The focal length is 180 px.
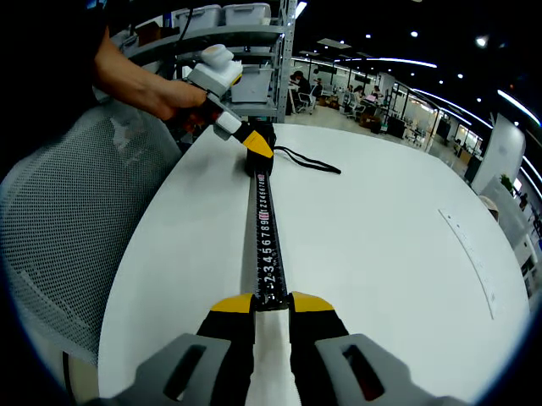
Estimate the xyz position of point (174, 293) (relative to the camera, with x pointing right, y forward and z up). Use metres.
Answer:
(-0.098, 0.144, -0.083)

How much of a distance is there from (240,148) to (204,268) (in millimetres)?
300

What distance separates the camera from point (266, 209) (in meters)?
0.187

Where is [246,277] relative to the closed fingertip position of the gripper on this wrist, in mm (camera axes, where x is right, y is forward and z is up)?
(-32, 43, -6)

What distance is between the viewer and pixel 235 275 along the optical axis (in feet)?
0.554

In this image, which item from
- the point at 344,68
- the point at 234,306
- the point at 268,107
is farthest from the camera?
the point at 344,68

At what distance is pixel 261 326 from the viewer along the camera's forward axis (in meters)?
0.133

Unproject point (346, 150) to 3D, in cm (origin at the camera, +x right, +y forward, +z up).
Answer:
(19.9, 44.3, 16.1)

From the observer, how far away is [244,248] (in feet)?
0.638

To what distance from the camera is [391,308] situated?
142 mm

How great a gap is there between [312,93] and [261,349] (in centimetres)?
528.1

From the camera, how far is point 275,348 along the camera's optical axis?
117 millimetres

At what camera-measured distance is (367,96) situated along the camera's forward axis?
4.051 metres

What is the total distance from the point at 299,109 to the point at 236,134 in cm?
462.5

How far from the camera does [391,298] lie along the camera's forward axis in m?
0.152

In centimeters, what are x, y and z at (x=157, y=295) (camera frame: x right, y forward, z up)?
(-11.8, 13.7, -8.7)

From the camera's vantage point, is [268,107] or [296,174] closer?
[296,174]

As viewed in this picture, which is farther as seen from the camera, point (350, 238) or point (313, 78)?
point (313, 78)

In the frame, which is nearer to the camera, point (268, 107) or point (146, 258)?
point (146, 258)

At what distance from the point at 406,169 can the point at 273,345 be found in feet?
1.819

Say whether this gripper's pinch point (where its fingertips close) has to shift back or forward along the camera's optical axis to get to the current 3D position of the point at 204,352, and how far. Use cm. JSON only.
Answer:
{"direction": "back", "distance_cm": 7.8}

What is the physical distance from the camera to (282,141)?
44.2cm

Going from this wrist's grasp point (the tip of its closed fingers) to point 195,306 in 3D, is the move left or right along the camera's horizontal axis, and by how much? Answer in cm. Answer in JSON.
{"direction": "left", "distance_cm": 7.8}

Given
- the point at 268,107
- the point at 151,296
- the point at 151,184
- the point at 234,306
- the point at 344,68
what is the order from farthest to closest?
1. the point at 344,68
2. the point at 268,107
3. the point at 151,184
4. the point at 151,296
5. the point at 234,306

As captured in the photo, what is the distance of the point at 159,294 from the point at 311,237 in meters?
0.185

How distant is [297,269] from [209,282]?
9.2 cm

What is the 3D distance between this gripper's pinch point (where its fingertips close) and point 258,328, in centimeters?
4.5
